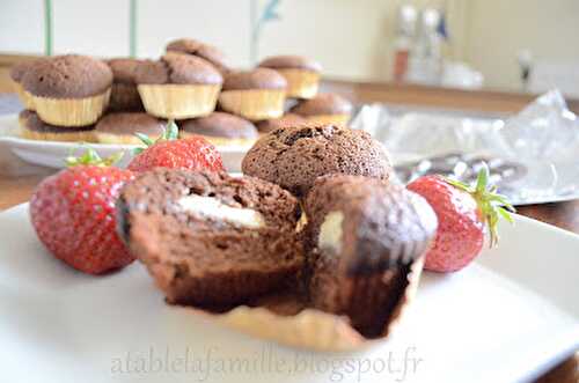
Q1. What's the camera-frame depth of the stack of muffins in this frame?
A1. Roughly 56.7 cm.

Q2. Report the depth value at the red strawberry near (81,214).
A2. It's 30.6 cm away.

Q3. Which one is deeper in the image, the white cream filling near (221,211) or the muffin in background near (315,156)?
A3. The muffin in background is further.

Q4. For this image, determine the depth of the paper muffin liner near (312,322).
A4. Estimated at 26.6 cm.

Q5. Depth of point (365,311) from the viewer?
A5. 27.5 cm.

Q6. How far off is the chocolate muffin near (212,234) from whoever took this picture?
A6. About 29.2 cm from the camera.

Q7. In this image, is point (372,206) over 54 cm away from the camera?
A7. No.

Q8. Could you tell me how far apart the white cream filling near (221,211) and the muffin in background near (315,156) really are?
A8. Looks like 6.3 cm.

